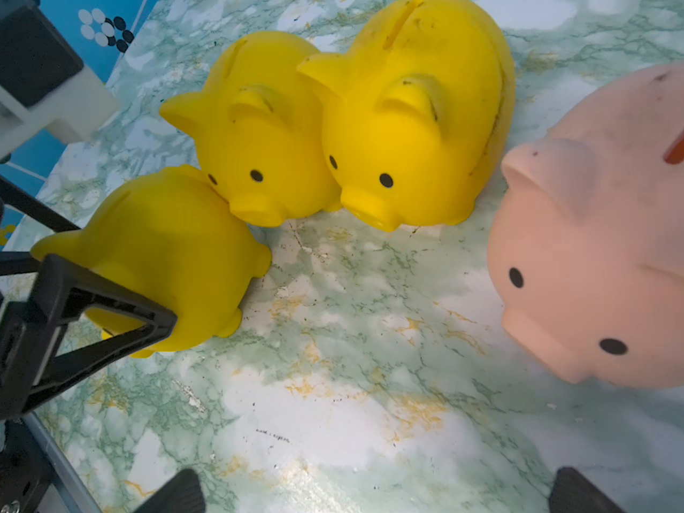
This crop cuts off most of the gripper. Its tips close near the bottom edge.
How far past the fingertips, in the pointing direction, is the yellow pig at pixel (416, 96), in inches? 4.1in
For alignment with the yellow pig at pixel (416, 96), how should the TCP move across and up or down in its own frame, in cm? 1.9cm to the right, 8.7cm up
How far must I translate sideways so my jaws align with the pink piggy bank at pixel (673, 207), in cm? 8.5cm to the right
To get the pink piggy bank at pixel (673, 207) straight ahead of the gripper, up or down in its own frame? up
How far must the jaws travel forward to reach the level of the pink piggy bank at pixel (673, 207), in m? 0.037m
